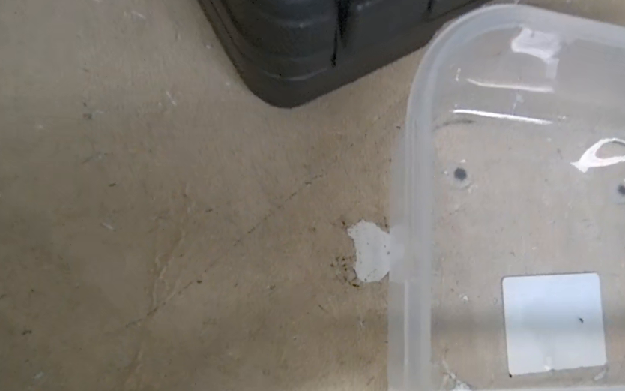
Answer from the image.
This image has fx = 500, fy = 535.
Q1. How far away does the spot at pixel column 118, row 254 sit from the point where this was shot?
A) 0.176 metres
B) 0.117 metres
C) 0.078 metres
A1. A

Q2. How far from the camera would you say the spot at pixel column 309, row 118 is?
A) 0.191 metres
B) 0.413 metres
A2. A

Q3. Depth estimate for the spot at pixel column 580, row 215, please.
A) 0.192 metres
B) 0.298 metres
A3. A

